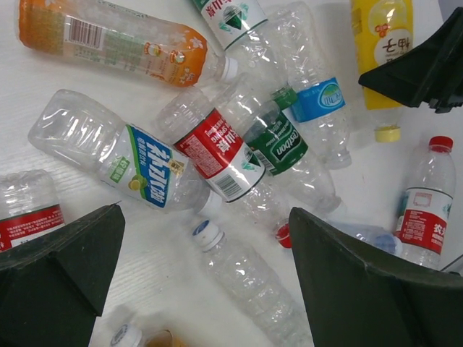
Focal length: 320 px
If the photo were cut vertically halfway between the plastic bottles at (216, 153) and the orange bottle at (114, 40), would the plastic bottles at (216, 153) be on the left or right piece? right
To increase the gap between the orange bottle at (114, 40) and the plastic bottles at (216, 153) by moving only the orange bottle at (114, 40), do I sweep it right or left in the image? left
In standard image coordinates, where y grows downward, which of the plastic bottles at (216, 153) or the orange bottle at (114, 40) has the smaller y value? the orange bottle
